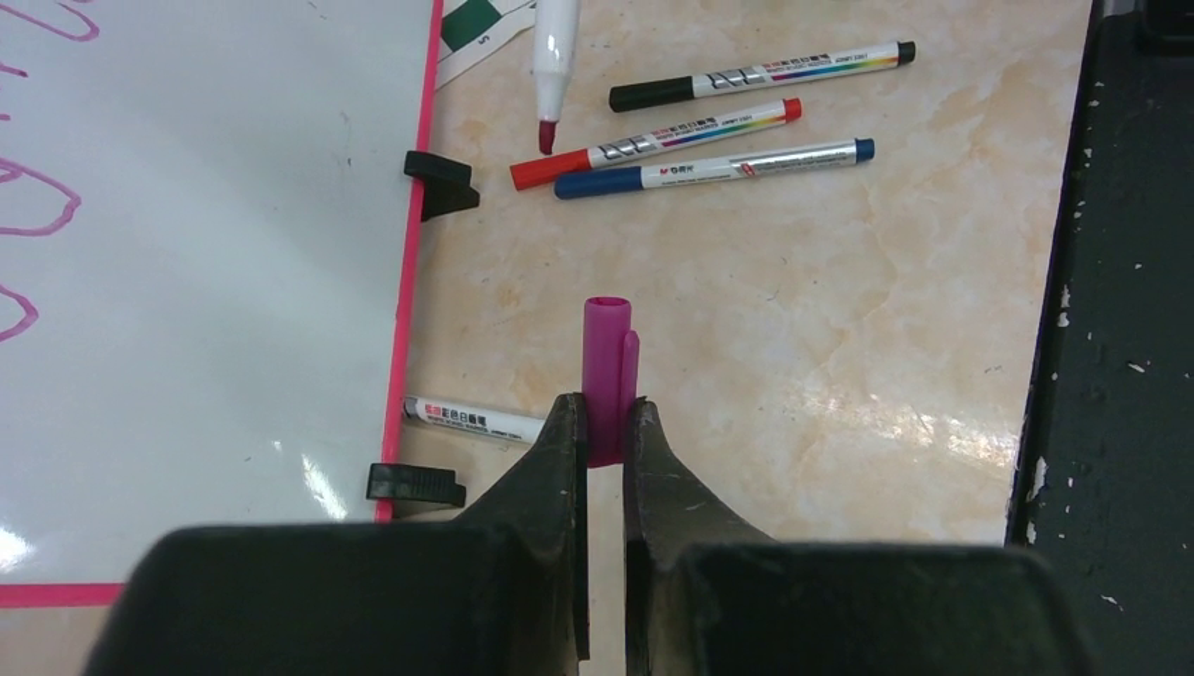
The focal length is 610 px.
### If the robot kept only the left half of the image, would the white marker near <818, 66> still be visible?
no

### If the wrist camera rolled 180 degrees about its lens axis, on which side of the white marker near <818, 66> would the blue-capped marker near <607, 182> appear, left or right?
right

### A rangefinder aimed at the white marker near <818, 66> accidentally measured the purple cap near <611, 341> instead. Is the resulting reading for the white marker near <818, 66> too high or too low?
too low

